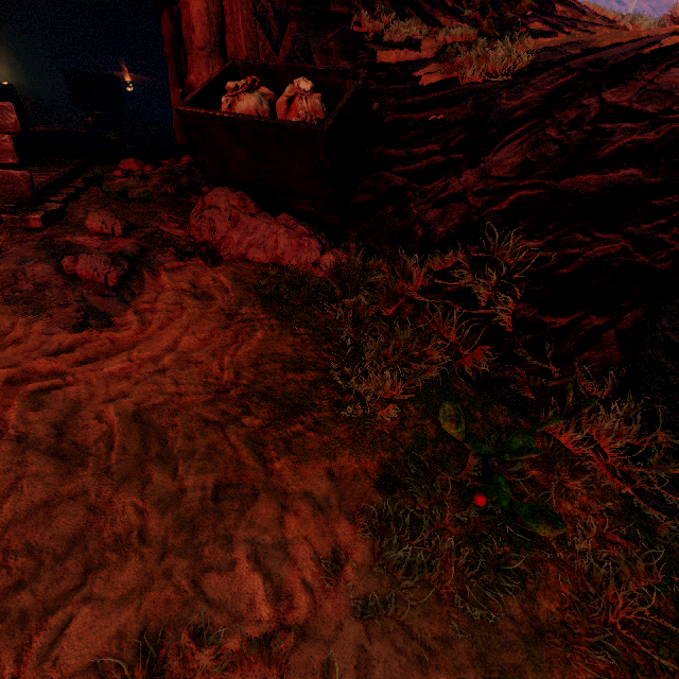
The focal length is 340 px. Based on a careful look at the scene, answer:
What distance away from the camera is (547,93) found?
2898 millimetres

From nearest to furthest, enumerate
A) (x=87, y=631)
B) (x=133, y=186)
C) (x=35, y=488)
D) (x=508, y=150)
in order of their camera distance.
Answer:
(x=87, y=631), (x=35, y=488), (x=508, y=150), (x=133, y=186)

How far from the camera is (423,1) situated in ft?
18.6

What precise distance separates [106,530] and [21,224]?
2843 mm

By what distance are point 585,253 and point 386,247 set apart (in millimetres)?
1500

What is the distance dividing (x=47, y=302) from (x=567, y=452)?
3.41m

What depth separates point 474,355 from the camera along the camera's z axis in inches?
89.0

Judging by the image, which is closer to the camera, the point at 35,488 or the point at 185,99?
the point at 35,488

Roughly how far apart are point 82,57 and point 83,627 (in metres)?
23.2

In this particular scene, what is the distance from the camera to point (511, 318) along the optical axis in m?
2.26

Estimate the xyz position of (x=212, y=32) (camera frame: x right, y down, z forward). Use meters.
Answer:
(-1.61, -3.91, 4.32)

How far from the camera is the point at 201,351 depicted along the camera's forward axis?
2.21m

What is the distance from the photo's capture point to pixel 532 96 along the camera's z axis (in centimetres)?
298

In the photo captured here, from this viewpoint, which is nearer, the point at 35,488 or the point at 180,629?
the point at 180,629

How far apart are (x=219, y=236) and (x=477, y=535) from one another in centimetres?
299

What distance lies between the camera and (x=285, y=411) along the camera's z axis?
192 cm

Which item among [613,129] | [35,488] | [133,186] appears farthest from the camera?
[133,186]

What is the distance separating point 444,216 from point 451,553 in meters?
2.44

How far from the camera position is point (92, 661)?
1.03m

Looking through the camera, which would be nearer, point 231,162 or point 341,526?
point 341,526

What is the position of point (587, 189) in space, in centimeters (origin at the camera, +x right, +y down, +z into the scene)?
(167, -101, 229)

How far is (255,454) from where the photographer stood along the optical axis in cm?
170

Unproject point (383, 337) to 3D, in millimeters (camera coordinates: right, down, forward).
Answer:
(312, -11, 2402)
